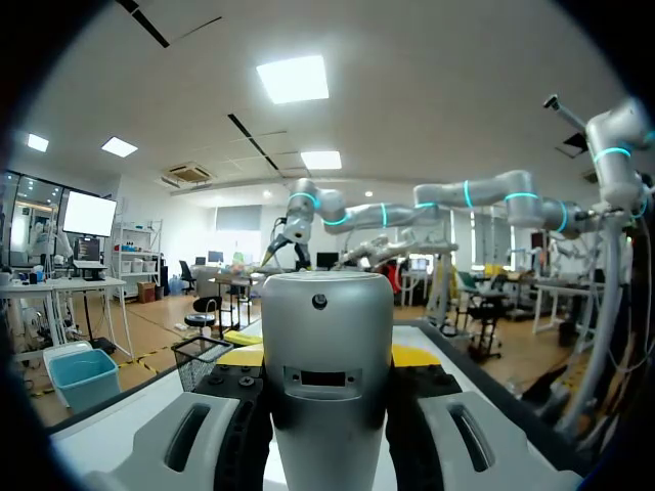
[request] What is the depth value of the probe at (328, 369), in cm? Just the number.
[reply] 7
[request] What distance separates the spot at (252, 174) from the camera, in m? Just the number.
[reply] 3.87
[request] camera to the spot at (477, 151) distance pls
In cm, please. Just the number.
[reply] 242
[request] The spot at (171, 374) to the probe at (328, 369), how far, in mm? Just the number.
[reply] 423
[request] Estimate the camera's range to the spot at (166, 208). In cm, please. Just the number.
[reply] 404
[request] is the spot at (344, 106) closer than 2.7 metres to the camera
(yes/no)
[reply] Yes.
